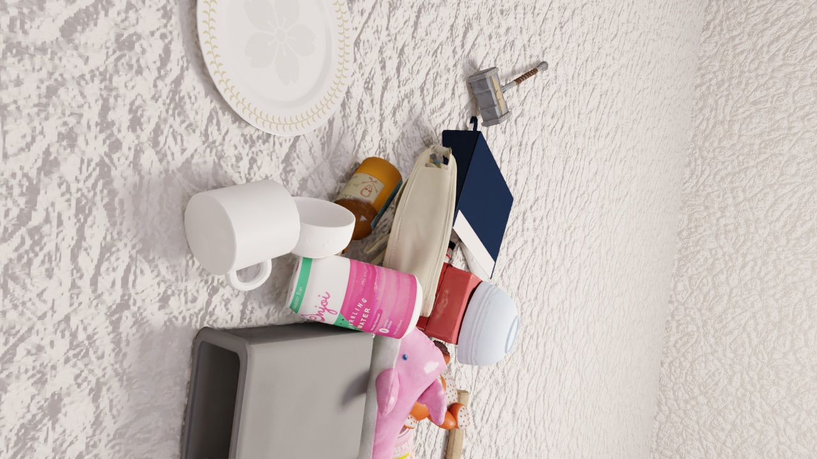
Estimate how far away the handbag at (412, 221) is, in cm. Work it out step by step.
Edge pixels: (456, 164), (421, 310)
Actual size ≈ 22.3 cm
Size in the image = √((456 − 421)² + (310 − 164)²) = 150 px
Focal length ≈ 590 px
Distance from the camera = focal length × actual size ÷ size in the image = 590 × 22.3 ÷ 150 = 87.7 cm
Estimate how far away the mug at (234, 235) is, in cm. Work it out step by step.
Edge pixels: (185, 232), (300, 232)
Actual size ≈ 13.0 cm
Size in the image = 300 − 185 = 115 px
Distance from the camera = focal length × actual size ÷ size in the image = 590 × 13.0 ÷ 115 = 66.7 cm
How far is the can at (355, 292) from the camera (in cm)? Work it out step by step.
Edge pixels: (291, 280), (420, 309)
Actual size ≈ 17.4 cm
Size in the image = √((420 − 291)² + (309 − 280)²) = 132 px
Distance from the camera = focal length × actual size ÷ size in the image = 590 × 17.4 ÷ 132 = 77.8 cm
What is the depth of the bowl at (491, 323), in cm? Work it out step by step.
Edge pixels: (496, 286), (474, 365)
Actual size ≈ 14.2 cm
Size in the image = √((496 − 474)² + (365 − 286)²) = 82 px
Distance from the camera = focal length × actual size ÷ size in the image = 590 × 14.2 ÷ 82 = 102.2 cm
